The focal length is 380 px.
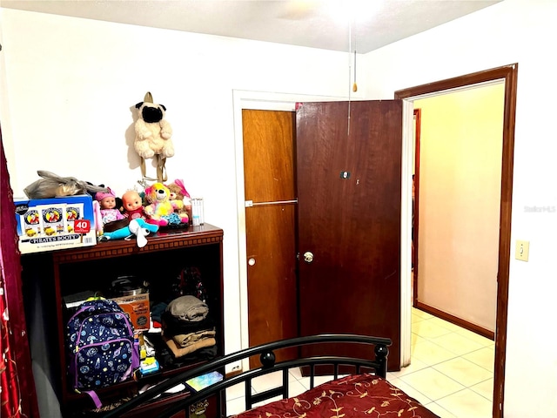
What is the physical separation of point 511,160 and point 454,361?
175 centimetres

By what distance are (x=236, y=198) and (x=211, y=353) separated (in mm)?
1038

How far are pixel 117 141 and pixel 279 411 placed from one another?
5.61 ft

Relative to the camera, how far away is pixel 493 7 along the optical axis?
6.71 feet

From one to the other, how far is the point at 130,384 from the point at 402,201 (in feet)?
6.81

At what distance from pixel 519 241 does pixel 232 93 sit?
6.31 feet

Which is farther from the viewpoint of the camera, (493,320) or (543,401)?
(493,320)

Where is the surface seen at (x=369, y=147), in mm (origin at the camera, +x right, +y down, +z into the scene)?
(634, -427, 2629)

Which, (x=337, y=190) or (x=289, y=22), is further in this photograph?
(x=337, y=190)

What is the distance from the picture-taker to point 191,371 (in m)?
1.27

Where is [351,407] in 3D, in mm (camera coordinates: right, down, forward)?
(250, 683, 1297)

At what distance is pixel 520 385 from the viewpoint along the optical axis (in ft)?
6.84

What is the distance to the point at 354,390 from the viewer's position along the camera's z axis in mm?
1407

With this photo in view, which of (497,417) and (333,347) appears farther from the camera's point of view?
(333,347)

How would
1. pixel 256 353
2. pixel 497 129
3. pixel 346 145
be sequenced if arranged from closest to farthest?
pixel 256 353
pixel 346 145
pixel 497 129

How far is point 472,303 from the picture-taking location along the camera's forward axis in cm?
348

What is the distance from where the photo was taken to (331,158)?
264cm

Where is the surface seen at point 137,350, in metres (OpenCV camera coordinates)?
(-0.67, 0.68, 1.80)

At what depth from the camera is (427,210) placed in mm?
3869

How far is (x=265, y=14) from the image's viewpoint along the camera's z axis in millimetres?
2084

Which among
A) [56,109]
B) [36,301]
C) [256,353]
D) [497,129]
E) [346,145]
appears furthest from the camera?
[497,129]

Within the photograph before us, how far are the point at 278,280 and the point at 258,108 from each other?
4.21 ft

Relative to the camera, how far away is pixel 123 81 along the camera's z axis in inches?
86.7
